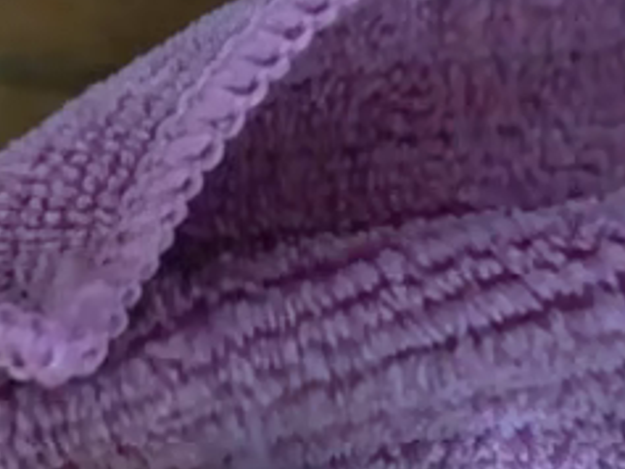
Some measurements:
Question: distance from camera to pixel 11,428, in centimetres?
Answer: 7.4 centimetres

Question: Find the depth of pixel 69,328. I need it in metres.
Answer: 0.067 metres

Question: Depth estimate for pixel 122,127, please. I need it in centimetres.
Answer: 6.9 centimetres

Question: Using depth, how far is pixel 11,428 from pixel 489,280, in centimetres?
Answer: 4.5 centimetres

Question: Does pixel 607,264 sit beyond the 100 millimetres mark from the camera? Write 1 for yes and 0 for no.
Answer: 0

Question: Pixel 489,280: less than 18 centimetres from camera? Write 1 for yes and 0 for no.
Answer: 1

